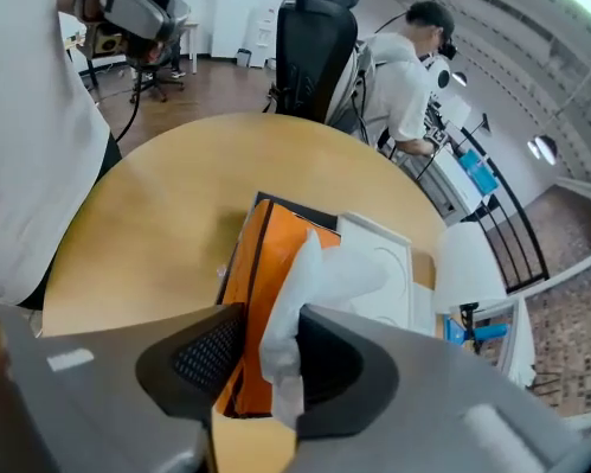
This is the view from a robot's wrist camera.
The camera is separated from pixel (379, 183) by 19.5 inches.
Pixel (209, 114) lies at a distance from pixel (161, 200) of about 77.5 inches.
From pixel (396, 293) to pixel (379, 183) it is 14.1 inches.
From the lens, pixel (396, 293) is about 9.9 inches away.
